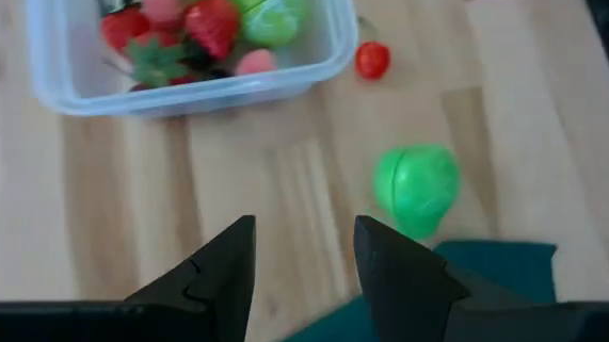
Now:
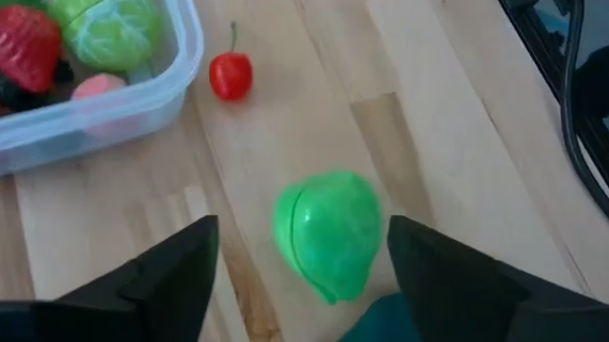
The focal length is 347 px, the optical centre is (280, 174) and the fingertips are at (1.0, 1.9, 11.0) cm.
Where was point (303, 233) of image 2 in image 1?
[400, 185]
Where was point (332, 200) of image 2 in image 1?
[424, 164]
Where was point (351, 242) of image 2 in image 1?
[436, 195]
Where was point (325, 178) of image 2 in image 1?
[419, 148]
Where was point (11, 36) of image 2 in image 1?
[213, 19]
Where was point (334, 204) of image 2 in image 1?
[426, 167]
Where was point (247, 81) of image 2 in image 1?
[385, 66]
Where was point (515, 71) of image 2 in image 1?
[592, 78]
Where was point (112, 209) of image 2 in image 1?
[253, 150]
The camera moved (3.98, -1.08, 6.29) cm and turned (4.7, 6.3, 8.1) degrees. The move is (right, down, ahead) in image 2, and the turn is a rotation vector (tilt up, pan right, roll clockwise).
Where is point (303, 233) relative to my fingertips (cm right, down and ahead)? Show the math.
Same point in image 1: (400, 185)
Lens distortion: small
Without the rotation = (400, 185) rotated by (-4.7, -6.3, -8.1) degrees = (361, 199)
Shift in x = 361 - 303 = 58 px
Pixels from centre = 361 - 280 = 81 px
Depth = (focal length · move right - pixels from centre · move ahead) / shift = (347 · 3.98 - 81 · 6.29) / 58 = (1381.06 - 509.49) / 58 = 871.57 / 58 = 15.0 cm
Right of the camera = (x - centre x) · depth / focal length = (303 - 280) · 15.0 / 347 = 1.0 cm
Down from the camera = (y - centre y) · depth / focal length = (233 - 174) · 15.0 / 347 = 2.6 cm
Offset = (right, down, depth) - fingertips = (1.0, 2.6, 15.0) - (1.0, 1.9, 11.0) = (0.0, 0.7, 4.0) cm
Between the fingers? no
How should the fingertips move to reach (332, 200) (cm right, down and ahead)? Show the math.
Same point in image 1: (424, 164)
Lens distortion: small
Without the rotation = (424, 164) rotated by (-4.7, -6.3, -8.1) degrees = (380, 175)
Shift in x = 380 - 332 = 48 px
Pixels from centre = 380 - 280 = 100 px
Depth = (focal length · move right - pixels from centre · move ahead) / shift = (347 · 3.98 - 100 · 6.29) / 48 = (1381.06 - 629) / 48 = 752.06 / 48 = 15.7 cm
Right of the camera = (x - centre x) · depth / focal length = (332 - 280) · 15.7 / 347 = 2.4 cm
Down from the camera = (y - centre y) · depth / focal length = (200 - 174) · 15.7 / 347 = 1.2 cm
Offset = (right, down, depth) - fingertips = (2.4, 1.2, 15.7) - (1.0, 1.9, 11.0) = (1.4, -0.7, 4.7) cm
Between the fingers? no
